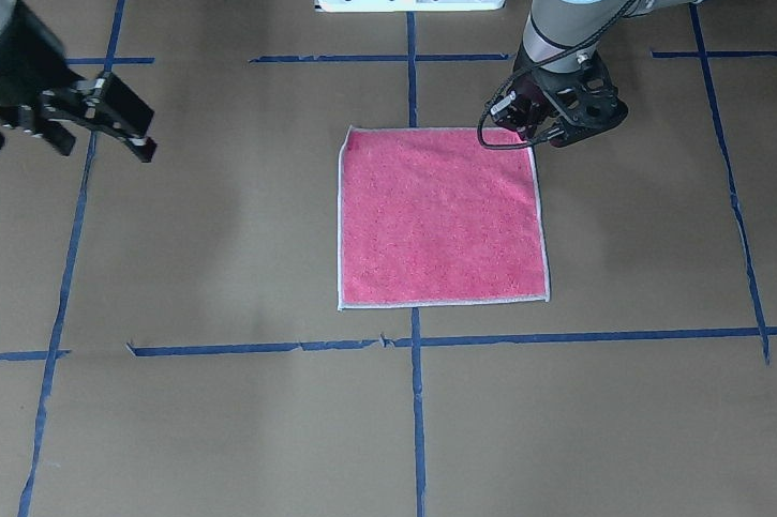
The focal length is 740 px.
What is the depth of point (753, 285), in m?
0.884
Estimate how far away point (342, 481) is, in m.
0.774
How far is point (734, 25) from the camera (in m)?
1.051
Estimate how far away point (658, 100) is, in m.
0.987
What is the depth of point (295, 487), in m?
0.767
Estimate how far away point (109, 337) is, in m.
0.819
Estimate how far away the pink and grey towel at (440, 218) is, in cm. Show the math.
Physical size ≈ 24.9 cm
Endpoints: (338, 218), (543, 218)
Size in the image = 543 − 338 = 205 px
Depth = focal length × physical size / size in the image = 740 × 24.9 / 205 = 89.9 cm
